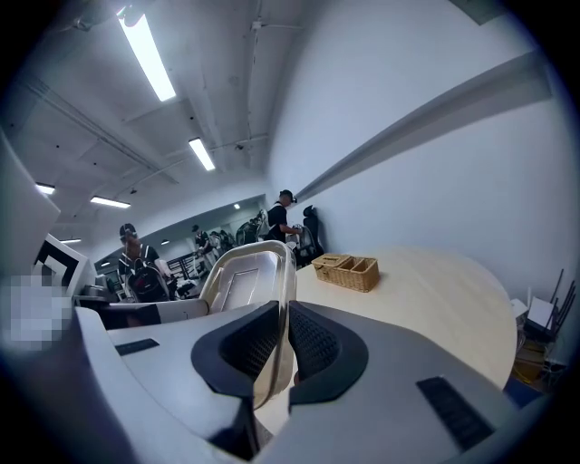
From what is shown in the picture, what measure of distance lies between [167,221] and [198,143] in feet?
9.169

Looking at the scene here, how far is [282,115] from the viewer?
1.763 meters

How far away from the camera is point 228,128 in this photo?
2.258 m

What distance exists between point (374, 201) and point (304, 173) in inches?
42.29

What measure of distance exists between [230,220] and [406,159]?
4.974 m

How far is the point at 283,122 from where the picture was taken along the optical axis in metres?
1.837

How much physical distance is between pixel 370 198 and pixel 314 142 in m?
0.882

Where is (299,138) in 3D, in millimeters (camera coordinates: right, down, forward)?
(144, -1267, 1636)

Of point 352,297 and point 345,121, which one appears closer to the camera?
point 352,297

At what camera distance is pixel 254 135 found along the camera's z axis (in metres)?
2.548

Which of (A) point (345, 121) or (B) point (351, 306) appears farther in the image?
(A) point (345, 121)

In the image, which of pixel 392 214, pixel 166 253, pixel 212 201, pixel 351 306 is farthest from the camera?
pixel 166 253

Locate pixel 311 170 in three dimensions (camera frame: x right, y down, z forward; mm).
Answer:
(293, -799, 1689)

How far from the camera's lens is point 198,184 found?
346.8 cm

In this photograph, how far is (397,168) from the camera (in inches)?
32.43

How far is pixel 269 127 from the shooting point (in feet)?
7.745

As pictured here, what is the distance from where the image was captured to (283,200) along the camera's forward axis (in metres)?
2.080
